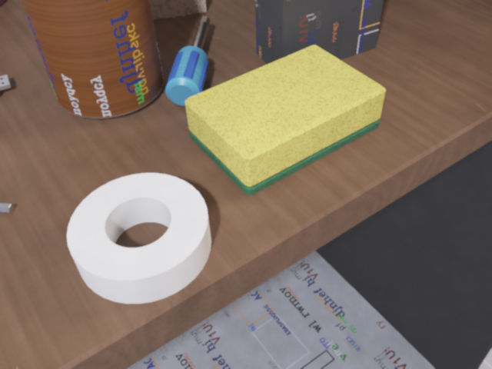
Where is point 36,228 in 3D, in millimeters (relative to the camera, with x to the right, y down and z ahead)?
(-111, 23, 270)

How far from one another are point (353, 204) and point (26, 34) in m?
0.307

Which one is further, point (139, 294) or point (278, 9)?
point (278, 9)

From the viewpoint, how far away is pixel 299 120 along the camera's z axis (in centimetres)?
27.9

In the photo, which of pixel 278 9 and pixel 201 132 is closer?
pixel 201 132

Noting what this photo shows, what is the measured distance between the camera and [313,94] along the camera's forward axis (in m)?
0.295

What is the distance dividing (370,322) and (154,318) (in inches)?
37.23

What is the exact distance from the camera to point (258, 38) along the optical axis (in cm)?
37.0

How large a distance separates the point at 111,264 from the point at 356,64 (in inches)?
9.17

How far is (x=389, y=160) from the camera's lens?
297 mm

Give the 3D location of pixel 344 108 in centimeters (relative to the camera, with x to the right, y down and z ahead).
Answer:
(5.5, -4.3, 28.6)

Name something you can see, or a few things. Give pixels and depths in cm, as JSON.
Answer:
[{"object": "screwdriver", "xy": [189, 68], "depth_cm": 33.0}]

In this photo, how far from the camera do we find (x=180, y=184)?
0.262 m

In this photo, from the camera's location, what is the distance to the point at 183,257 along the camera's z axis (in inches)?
9.03

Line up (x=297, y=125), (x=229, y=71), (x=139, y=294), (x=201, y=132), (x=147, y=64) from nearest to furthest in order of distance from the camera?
(x=139, y=294) < (x=297, y=125) < (x=201, y=132) < (x=147, y=64) < (x=229, y=71)

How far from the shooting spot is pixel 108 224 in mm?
251

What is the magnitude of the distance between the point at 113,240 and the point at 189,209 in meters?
0.044

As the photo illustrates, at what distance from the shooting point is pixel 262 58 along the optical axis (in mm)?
376
